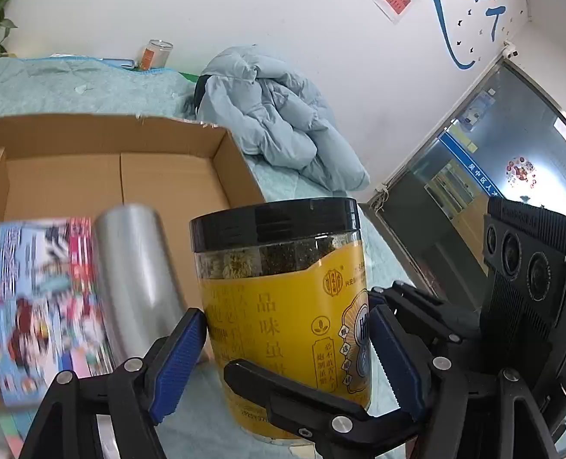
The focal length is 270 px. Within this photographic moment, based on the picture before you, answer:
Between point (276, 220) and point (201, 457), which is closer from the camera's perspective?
point (276, 220)

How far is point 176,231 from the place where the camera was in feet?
1.135

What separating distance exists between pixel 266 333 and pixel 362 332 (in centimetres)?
4.2

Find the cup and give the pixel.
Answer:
(136, 276)

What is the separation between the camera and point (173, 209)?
36.4cm

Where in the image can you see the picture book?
[45, 306]

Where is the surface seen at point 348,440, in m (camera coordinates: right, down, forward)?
(0.020, 0.064, 0.060)

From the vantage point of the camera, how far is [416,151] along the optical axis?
89.09 inches

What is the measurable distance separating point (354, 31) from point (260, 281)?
50.33 inches

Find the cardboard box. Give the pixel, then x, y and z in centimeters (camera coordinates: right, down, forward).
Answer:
(71, 155), at (-33.3, -12.0, 30.9)

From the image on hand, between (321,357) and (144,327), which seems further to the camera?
(144,327)

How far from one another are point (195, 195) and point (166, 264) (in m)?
0.194

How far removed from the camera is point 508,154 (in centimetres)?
164.5

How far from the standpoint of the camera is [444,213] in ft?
7.128

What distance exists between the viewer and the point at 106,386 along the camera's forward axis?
0.061 meters

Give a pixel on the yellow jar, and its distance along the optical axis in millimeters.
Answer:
(287, 319), 95 millimeters

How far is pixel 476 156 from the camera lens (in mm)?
1875

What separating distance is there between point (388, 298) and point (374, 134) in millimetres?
1791

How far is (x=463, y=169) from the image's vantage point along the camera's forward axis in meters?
1.993

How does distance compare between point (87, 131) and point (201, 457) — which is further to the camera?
point (87, 131)

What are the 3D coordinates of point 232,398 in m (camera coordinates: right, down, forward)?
(-0.025, 0.081, 0.107)
